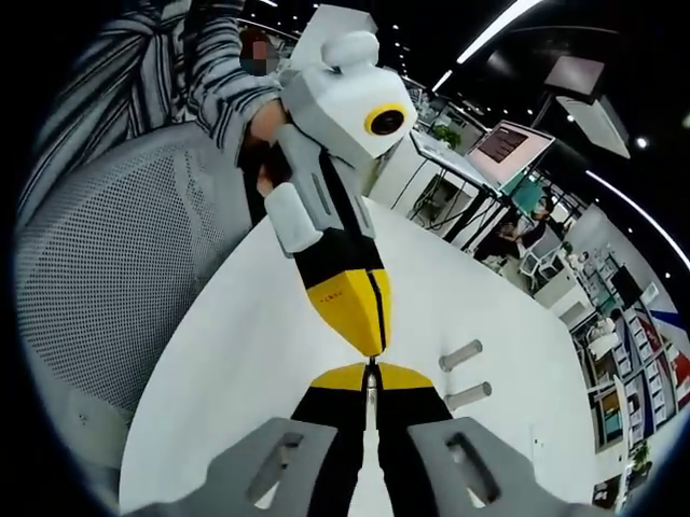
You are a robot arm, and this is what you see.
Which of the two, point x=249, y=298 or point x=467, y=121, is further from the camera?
Point x=467, y=121 is further.
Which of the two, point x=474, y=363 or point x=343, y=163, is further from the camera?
Point x=474, y=363 is further.
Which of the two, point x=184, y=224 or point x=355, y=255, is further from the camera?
Point x=184, y=224 is further.
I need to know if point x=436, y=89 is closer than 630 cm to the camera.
Yes
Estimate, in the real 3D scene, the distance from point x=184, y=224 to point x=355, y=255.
Somewhere around 20.3 cm.
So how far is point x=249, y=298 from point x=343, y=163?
Close to 17.5 cm.
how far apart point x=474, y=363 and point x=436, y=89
Around 529.0 cm, point to point.
